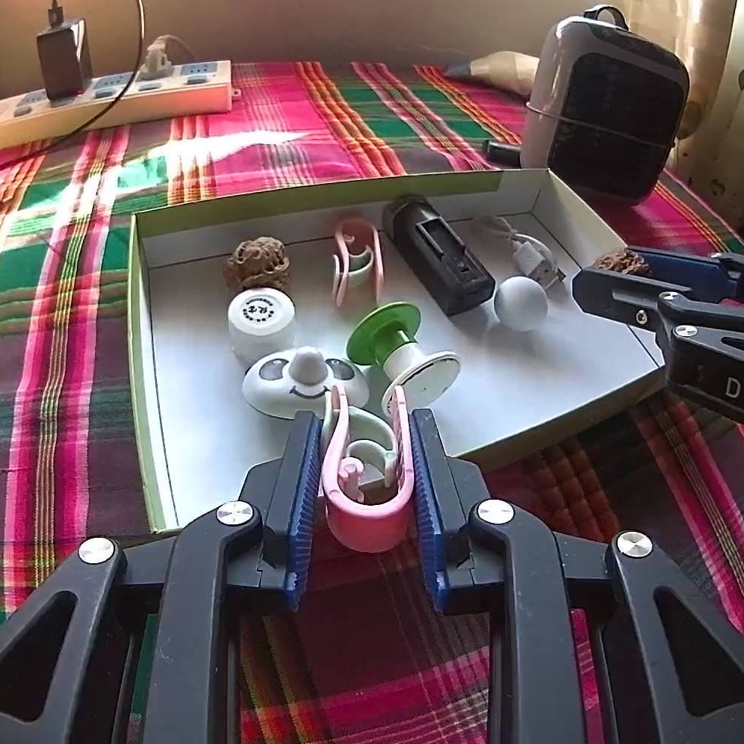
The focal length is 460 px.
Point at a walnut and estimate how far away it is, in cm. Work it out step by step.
Location: (258, 262)
Endpoints: (225, 262), (289, 263)
Size in pixels = √((289 - 225)² + (263 - 262)²) = 64 px
Physical size ≈ 2.8 cm
Distance from the camera = focal length · physical size / size in pixels = 460 · 2.8 / 64 = 20.1 cm
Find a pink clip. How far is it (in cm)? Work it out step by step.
Location: (354, 232)
Endpoints: (334, 262), (382, 262)
Size in pixels = 382 - 334 = 48 px
Physical size ≈ 2.2 cm
Distance from the camera = focal length · physical size / size in pixels = 460 · 2.2 / 48 = 21.1 cm
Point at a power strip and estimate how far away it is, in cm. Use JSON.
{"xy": [196, 87], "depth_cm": 33.2}
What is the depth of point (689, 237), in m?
0.314
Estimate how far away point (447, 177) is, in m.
0.242
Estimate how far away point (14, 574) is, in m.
0.109
